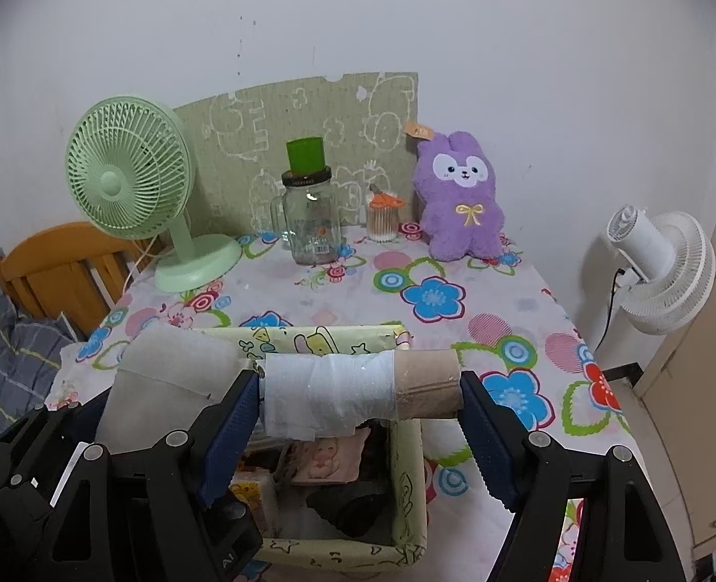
In this image, which is closer: the cardboard roll located at (426, 388) or the spot at (414, 40)?
=> cardboard roll located at (426, 388)
How far away does the towel located at (166, 378) sit from the point where this was shot, in meters? Roughly is fine.
=> 0.12
Please tell me the depth of the box located at (411, 480) as seen from the camera. Use meters. Roughly is fine.
=> 0.13
How far is the towel located at (166, 378) from the box located at (411, 480), in meters? Roughly is fine.
=> 0.12
the depth at the spot at (253, 151), in meters? Roughly is fine.
=> 0.50
